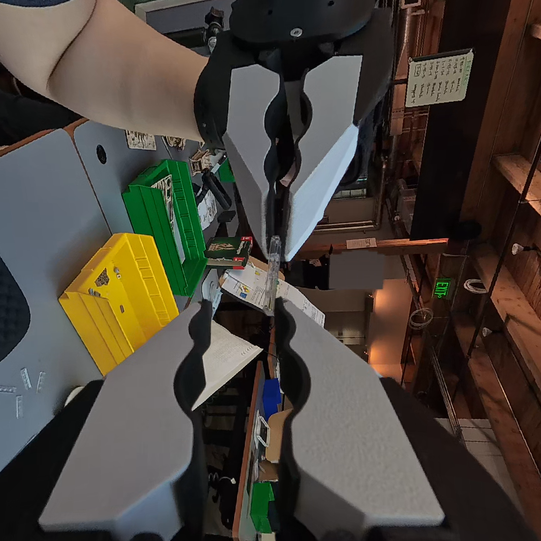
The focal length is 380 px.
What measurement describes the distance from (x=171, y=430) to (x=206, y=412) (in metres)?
3.676

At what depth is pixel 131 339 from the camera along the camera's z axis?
81.2cm

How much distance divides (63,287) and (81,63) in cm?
39.2

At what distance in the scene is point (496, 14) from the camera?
4.503 m

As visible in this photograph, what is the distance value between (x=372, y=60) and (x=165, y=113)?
202 mm

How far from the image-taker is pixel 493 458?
4.776m

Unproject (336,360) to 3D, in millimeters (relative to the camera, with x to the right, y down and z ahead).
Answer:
(17, 26, 98)

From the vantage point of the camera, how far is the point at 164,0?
2.471 feet

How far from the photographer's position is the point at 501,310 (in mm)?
4539

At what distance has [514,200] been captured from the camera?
5047 mm

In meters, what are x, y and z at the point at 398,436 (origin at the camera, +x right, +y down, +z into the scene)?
(0.027, 0.036, 0.075)

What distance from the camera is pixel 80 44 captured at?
343mm

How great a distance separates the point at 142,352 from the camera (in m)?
0.099

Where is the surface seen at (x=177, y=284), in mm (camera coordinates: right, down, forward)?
(-244, 55, 952)

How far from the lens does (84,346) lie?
647mm
